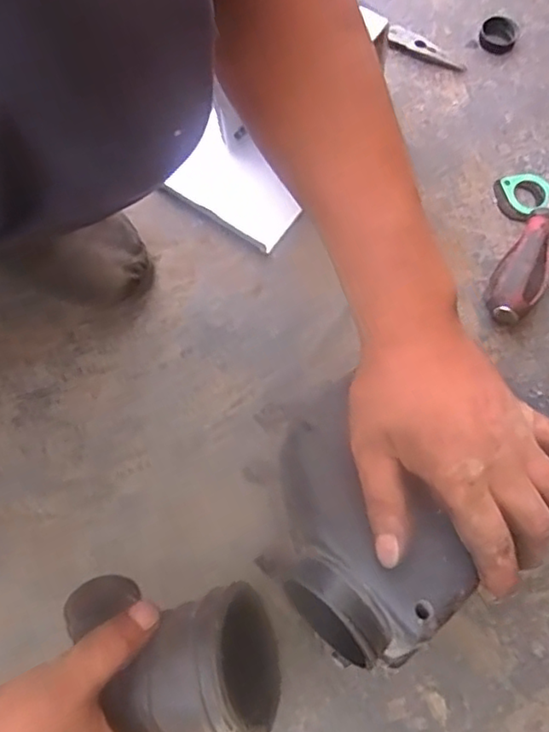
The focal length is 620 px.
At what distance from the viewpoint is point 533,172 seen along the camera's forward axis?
60.1 cm

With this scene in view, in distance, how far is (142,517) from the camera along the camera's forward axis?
521 mm

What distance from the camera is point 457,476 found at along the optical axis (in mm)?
331

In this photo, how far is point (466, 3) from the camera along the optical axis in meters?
0.681

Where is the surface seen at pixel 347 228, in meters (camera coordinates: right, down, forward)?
(0.042, -0.079, 0.352)

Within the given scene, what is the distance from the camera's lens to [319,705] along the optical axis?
1.543 feet

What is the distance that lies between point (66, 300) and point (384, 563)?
1.270ft

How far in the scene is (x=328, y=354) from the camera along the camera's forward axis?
558mm

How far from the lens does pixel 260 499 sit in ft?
1.686

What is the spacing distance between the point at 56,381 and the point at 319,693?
1.098 feet

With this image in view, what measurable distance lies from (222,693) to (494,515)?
0.548 ft

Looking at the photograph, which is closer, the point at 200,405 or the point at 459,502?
the point at 459,502

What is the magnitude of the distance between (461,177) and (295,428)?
36.3 centimetres

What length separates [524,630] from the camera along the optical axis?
483 mm

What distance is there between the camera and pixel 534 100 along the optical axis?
2.076 feet

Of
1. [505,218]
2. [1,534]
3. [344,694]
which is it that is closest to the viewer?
[344,694]

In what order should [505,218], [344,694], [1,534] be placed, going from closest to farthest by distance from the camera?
[344,694] → [1,534] → [505,218]

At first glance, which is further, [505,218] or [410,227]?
[505,218]

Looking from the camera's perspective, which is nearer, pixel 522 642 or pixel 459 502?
pixel 459 502

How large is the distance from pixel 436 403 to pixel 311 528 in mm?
102

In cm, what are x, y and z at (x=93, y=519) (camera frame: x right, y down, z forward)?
(-14.9, 12.7, 52.1)

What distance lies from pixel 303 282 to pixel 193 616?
33.0 centimetres

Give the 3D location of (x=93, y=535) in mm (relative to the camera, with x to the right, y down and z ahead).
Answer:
(-148, 138, 517)
